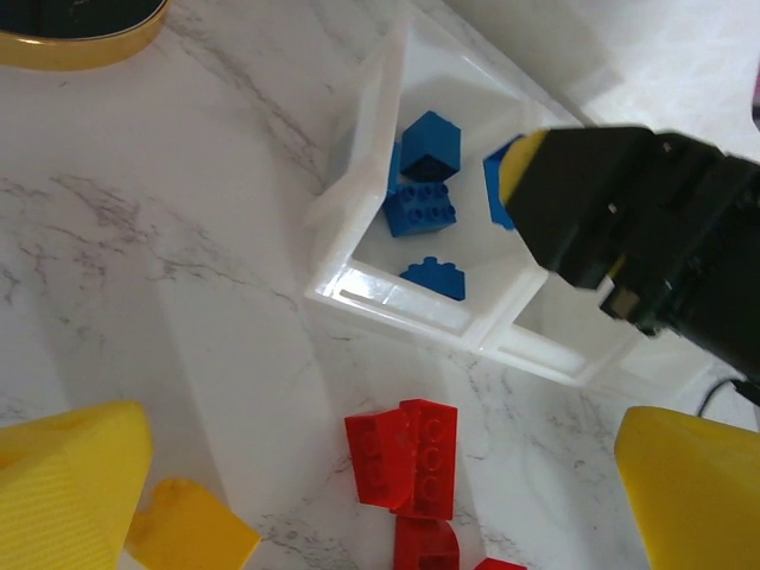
Input: Please give the horizontal and the vertical move that line up the jaws with the red lego at 425,543. A rough figure will do. Reply in plain English.
Output: Lining up the fingers on the red lego at 425,543 means moving them 23 millimetres right and 173 millimetres down.
Input: How far forward of the tool tip is the red lego at 425,543, along the tool axis? A rough figure will do. Reply in plain English.
Output: Looking down the gripper's axis, the fingertips are behind the red lego at 425,543 by 80 millimetres.
Input: how far is the yellow lego at 188,531 away from the gripper tips
A rough figure will do. Reply in plain English.
Output: From the fingertips, the distance to the yellow lego at 188,531 comes to 131 millimetres.
